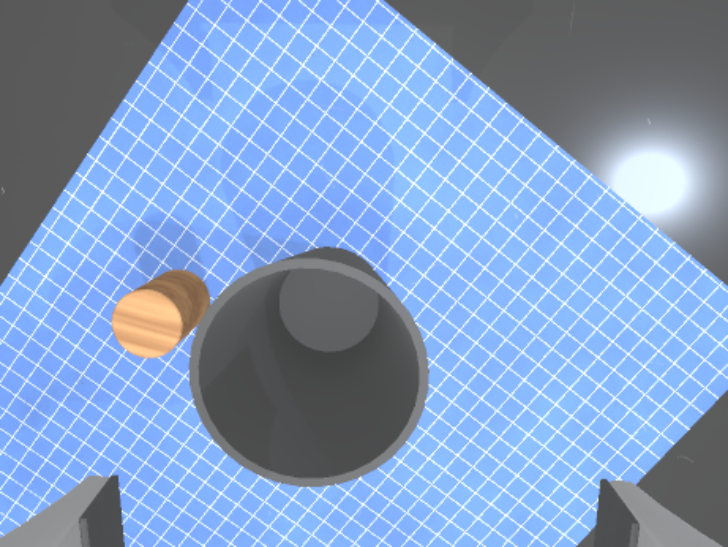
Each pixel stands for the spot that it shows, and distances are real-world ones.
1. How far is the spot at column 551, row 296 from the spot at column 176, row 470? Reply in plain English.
20.2 cm
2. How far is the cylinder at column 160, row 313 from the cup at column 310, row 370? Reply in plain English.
6.8 cm
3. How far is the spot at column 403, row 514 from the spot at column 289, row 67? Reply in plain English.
22.1 cm
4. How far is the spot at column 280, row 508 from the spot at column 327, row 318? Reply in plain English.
10.4 cm
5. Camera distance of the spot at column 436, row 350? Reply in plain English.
Approximately 29.7 cm.
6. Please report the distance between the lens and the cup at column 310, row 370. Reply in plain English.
Roughly 27.2 cm from the viewpoint.
